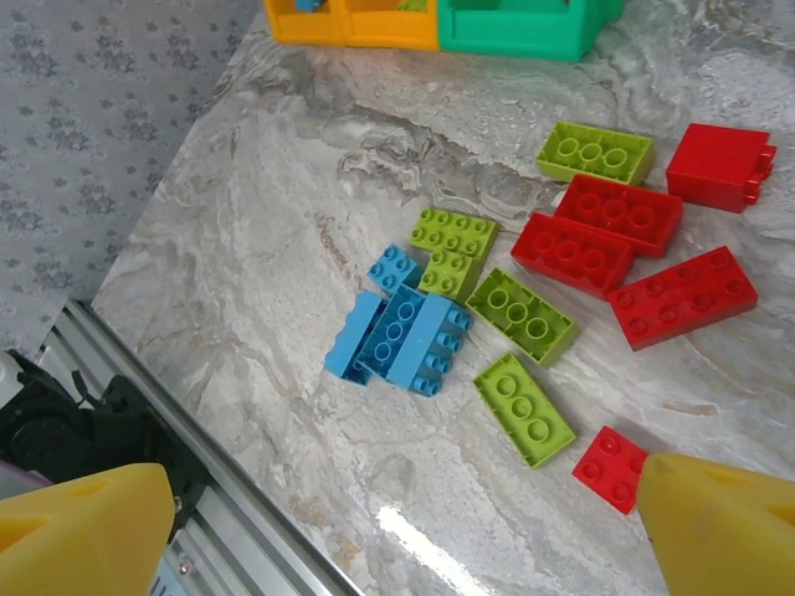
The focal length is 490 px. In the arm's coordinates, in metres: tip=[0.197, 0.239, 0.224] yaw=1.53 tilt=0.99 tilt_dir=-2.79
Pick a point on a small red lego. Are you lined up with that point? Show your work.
Small red lego: at (611, 468)
Where the gripper would land, going straight down: (607, 506)
Offset right in the picture ~ 0.009 m
Offset up in the picture ~ 0.016 m
Picture right, in the arm's axes = (cos(yaw), sin(yaw)) = (cos(1.53), sin(1.53)) = (0.041, 0.999)
Picture up, in the arm's axes = (-sin(yaw), cos(yaw)) = (-0.999, 0.041)
Move = offset right * picture right + offset up * picture up = 0.009 * (0.041, 0.999) + 0.016 * (-0.999, 0.041) = (-0.016, 0.010) m
Goal = tip + move = (0.197, 0.239) + (-0.016, 0.010) = (0.181, 0.249) m
Distance to move = sqrt((-0.016)**2 + 0.010**2) = 0.019 m
Lined up (within 0.02 m)? 0.019 < 0.02, so yes
